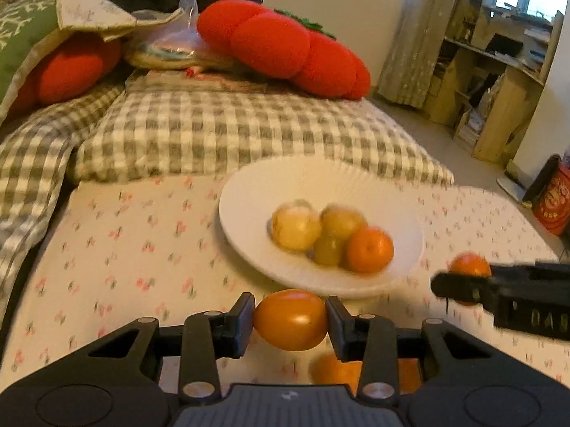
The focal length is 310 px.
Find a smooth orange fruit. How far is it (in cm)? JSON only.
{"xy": [289, 320], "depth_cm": 13.6}
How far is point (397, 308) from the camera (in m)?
0.277
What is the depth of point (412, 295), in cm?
29.4
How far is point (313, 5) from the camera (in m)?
1.780
